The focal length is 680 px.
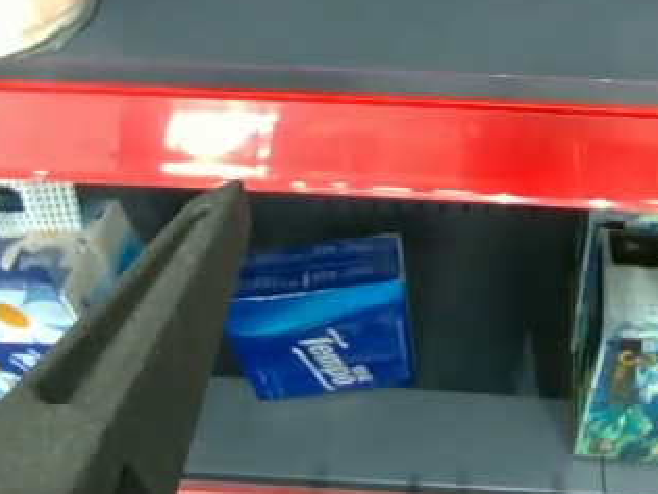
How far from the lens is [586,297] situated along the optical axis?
19.96 inches

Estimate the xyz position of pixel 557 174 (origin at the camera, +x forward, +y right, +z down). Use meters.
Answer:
(0.249, 0.087, -0.028)

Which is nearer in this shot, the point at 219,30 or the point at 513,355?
the point at 219,30

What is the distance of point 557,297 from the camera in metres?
0.666

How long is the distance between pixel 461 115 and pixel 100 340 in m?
0.187

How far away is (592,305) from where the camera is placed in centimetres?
47.1

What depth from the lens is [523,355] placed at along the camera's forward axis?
63.7 cm

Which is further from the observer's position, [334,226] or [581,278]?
[334,226]

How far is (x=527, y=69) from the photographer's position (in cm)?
25.1

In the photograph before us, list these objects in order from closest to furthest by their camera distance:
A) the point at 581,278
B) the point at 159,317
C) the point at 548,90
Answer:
the point at 159,317 → the point at 548,90 → the point at 581,278

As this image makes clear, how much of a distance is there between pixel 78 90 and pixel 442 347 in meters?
0.457

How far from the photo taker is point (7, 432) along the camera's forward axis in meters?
0.080

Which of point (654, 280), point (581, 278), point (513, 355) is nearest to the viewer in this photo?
point (654, 280)

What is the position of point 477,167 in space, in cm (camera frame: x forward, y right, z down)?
(25.6, 5.8, -3.0)

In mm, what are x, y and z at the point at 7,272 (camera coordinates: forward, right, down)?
(518, -218, 17)

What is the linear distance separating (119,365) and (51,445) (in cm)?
1.3

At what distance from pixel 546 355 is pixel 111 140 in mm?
476

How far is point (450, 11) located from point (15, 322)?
0.406 metres

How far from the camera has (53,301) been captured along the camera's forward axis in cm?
51.5

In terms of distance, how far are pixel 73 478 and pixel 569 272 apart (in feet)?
2.164

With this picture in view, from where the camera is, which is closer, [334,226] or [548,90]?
[548,90]

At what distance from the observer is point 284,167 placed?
0.276m

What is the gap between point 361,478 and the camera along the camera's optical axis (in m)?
0.601
